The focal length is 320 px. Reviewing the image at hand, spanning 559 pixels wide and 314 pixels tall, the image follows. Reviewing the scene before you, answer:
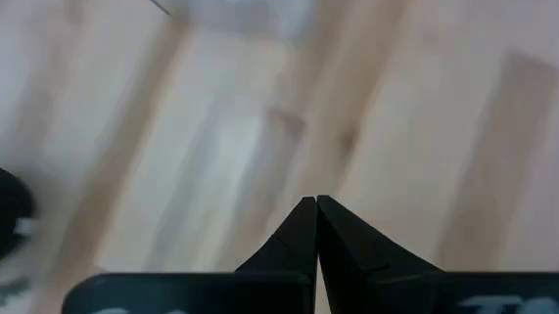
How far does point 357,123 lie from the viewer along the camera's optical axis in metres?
0.266

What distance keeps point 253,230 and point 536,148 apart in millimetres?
241

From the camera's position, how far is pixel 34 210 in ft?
0.948

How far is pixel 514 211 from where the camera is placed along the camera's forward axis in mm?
248

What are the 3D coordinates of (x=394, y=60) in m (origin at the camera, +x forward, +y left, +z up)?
(0.268, -0.098, 0.083)

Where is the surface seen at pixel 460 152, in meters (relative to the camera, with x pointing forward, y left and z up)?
(0.256, -0.148, 0.004)

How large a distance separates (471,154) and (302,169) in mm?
138

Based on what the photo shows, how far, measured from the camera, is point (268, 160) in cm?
27.2

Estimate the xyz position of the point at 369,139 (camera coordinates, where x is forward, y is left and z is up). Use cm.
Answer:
(26.4, -7.5, 1.5)

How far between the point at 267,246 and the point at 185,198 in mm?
223

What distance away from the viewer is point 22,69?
30.5 centimetres

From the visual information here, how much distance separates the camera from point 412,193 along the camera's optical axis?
0.257 metres

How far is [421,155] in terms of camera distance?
25.9 cm

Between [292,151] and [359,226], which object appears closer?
[359,226]

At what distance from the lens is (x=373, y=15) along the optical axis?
273 millimetres

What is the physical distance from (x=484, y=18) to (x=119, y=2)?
0.328 metres

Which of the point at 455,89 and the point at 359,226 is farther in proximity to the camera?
the point at 455,89

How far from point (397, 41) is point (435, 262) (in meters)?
0.186

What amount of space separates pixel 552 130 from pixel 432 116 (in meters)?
0.095

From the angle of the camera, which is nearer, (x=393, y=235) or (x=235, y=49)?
(x=393, y=235)

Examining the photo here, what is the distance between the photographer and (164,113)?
28.5 cm
